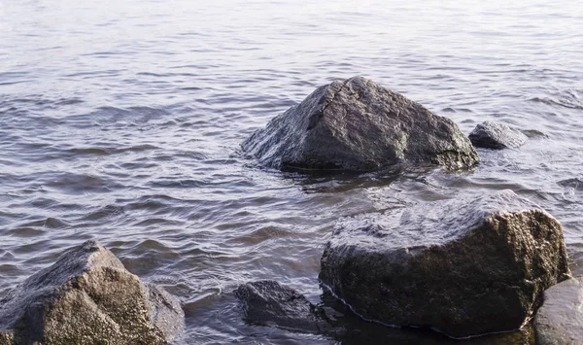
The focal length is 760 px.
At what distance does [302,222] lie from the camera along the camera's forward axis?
657 cm

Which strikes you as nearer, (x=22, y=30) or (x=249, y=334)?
(x=249, y=334)

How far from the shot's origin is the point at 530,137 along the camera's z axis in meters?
9.22

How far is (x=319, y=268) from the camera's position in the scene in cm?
564

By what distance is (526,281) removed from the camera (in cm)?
456

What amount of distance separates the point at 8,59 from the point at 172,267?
10398mm

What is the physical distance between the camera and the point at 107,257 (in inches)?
180

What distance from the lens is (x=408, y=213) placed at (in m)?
5.27

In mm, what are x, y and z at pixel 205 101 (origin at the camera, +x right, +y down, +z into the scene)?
(-1316, -1085, 11570)

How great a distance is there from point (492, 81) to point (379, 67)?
2.30 metres

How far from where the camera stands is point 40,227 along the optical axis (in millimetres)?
6562

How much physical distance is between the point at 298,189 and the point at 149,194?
4.78ft

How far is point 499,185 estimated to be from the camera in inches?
292

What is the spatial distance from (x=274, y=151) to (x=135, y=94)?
4.43 meters

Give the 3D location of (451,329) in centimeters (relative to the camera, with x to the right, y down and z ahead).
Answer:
(97, 95, 458)

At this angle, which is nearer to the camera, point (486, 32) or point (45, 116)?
point (45, 116)

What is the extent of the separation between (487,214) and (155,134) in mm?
5921

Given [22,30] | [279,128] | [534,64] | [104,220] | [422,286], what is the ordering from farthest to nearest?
[22,30] → [534,64] → [279,128] → [104,220] → [422,286]

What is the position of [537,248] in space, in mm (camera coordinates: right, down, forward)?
(1504, 463, 4617)

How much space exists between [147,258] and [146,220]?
0.87 metres

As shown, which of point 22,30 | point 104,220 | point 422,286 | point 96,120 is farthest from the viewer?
point 22,30

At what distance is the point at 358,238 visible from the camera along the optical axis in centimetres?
497

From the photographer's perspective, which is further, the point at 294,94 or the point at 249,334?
the point at 294,94
